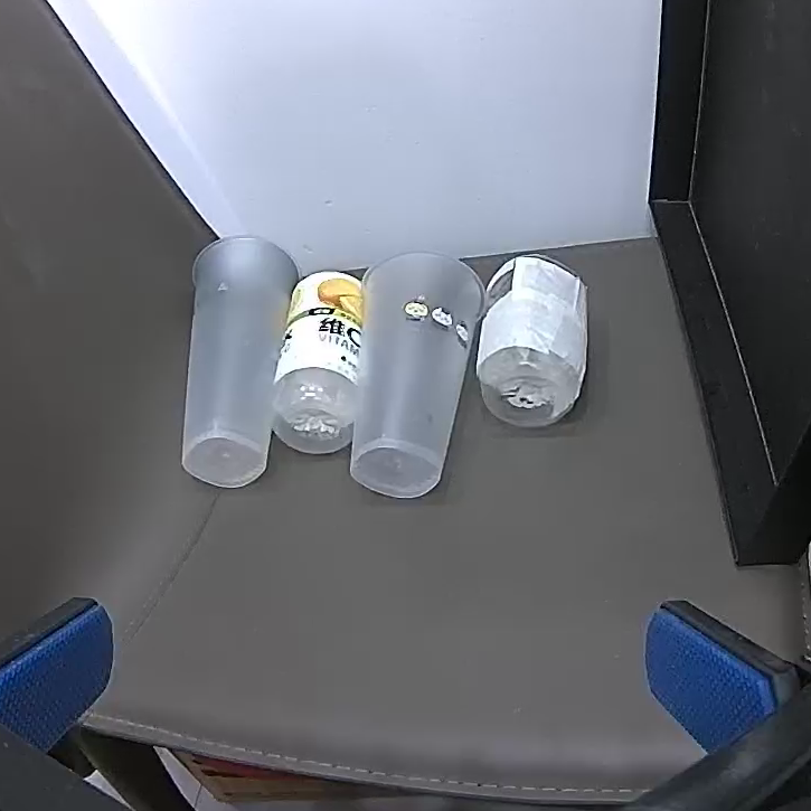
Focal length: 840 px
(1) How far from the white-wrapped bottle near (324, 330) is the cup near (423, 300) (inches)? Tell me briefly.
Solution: The Euclidean distance from the cup near (423, 300) to the white-wrapped bottle near (324, 330) measures 2.7 in.
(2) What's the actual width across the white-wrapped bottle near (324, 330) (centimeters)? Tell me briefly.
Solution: For the white-wrapped bottle near (324, 330), the width is 5.2 cm.
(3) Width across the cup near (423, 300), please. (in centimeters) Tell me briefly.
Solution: The width across the cup near (423, 300) works out to 6.3 cm.
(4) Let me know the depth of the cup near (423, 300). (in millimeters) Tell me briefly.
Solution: The distance between the lens and the cup near (423, 300) is 521 mm.
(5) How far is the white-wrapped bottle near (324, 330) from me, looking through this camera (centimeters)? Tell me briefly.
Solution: The distance from the camera to the white-wrapped bottle near (324, 330) is 54.3 cm.
